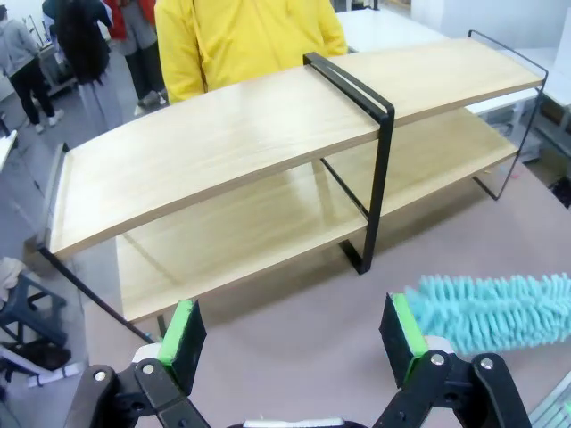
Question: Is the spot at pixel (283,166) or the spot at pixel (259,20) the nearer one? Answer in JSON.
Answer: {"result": "spot at pixel (283,166)"}

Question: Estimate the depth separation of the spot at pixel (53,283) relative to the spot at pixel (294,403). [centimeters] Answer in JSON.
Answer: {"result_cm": 114.5}

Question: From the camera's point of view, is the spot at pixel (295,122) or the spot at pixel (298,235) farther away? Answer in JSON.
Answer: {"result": "spot at pixel (298,235)"}

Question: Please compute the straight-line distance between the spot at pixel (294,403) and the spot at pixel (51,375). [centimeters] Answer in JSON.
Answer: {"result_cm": 155.0}

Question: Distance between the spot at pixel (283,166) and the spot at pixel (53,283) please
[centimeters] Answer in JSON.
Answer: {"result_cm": 198.6}

